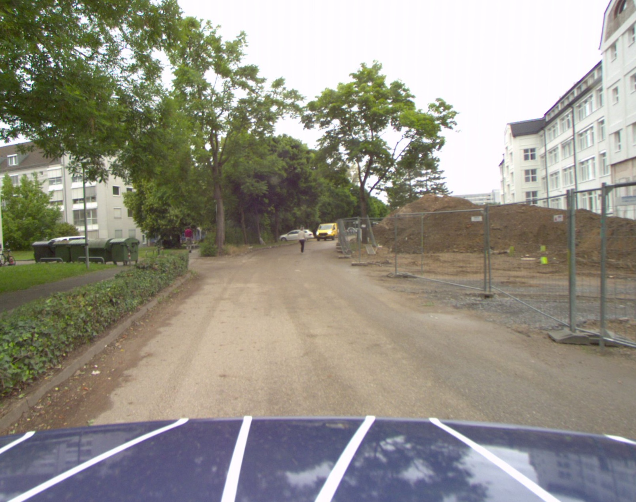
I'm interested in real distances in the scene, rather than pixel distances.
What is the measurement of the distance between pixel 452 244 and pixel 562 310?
11.9m

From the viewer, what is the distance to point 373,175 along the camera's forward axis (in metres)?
26.8

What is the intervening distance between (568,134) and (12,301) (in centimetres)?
6993

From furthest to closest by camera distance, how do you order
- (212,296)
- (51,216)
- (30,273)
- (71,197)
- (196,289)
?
(71,197) > (51,216) > (30,273) > (196,289) > (212,296)

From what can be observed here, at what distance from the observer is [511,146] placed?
7898 centimetres

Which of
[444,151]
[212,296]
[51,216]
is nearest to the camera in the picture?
[212,296]

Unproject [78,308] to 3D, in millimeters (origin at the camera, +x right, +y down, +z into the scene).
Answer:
(-3409, 827, 4620)

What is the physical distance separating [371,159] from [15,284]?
66.3 ft

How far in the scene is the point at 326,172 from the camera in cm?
2301

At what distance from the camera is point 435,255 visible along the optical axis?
19.6 m

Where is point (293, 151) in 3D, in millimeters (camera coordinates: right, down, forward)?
(-2539, -9037, 32859)

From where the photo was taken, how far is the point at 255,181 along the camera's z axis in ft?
71.6

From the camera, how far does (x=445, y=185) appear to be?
7804cm

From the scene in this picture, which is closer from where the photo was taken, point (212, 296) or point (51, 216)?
point (212, 296)

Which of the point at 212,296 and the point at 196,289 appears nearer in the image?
the point at 212,296

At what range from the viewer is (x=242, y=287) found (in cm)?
1096

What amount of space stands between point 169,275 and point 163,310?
6.80ft

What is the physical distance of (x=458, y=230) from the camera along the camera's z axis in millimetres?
20603

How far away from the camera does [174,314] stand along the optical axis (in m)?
7.21

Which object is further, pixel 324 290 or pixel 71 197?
pixel 71 197

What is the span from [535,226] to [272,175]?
15691mm

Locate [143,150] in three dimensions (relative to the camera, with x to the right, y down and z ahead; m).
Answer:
(-3.48, -1.99, 6.59)

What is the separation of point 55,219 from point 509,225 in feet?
129
